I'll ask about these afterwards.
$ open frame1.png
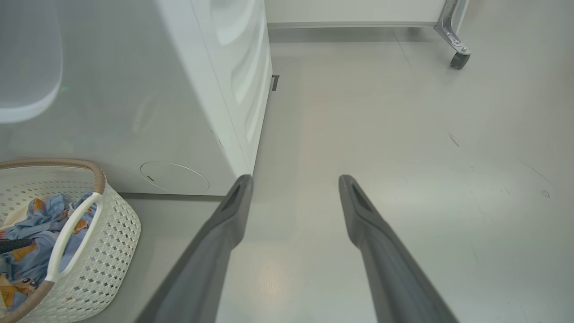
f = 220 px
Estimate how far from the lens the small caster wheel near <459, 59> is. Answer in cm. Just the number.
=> 67.3
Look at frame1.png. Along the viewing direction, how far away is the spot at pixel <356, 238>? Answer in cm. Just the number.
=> 8.6
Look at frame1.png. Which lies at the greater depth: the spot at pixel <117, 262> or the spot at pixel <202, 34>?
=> spot at pixel <117, 262>
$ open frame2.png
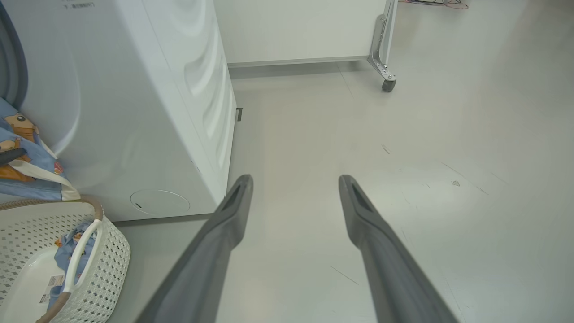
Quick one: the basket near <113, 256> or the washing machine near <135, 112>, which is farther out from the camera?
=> basket
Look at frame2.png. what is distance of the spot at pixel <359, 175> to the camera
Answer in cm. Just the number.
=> 59.7
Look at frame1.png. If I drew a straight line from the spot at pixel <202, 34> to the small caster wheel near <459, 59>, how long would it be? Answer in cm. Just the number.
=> 79.7
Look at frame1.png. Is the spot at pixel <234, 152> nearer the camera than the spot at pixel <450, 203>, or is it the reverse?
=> spot at pixel <234, 152>
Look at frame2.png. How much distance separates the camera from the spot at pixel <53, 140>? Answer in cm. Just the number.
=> 31.6
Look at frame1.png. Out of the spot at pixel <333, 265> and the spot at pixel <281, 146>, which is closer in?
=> spot at pixel <333, 265>
